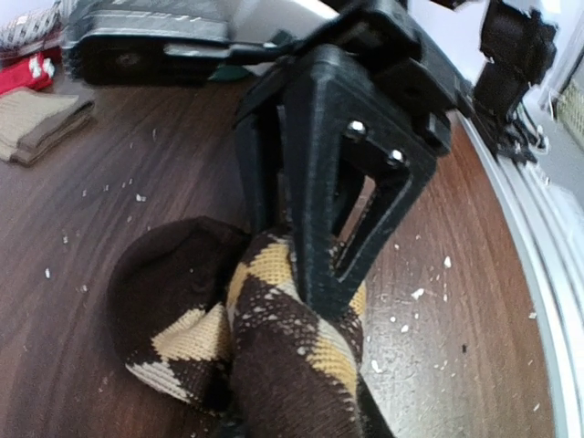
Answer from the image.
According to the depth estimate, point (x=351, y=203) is 14.6 cm from the camera.
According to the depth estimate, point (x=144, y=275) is 10.6 cm from the camera.
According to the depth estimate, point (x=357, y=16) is 8.1 cm from the camera.
